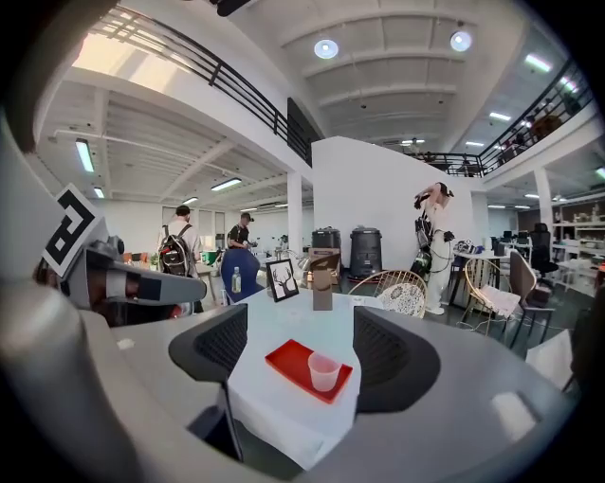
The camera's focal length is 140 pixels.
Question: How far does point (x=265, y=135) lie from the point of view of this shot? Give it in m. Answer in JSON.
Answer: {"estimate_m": 2.006}

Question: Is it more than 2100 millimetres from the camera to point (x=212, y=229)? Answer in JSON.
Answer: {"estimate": true}

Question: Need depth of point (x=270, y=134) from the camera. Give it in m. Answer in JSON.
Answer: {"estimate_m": 2.109}

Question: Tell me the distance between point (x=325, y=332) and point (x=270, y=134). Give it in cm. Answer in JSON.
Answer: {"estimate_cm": 280.2}

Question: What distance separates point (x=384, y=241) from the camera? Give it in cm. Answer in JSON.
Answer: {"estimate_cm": 277.3}

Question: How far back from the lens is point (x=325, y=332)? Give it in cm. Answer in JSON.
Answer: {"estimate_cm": 42.8}

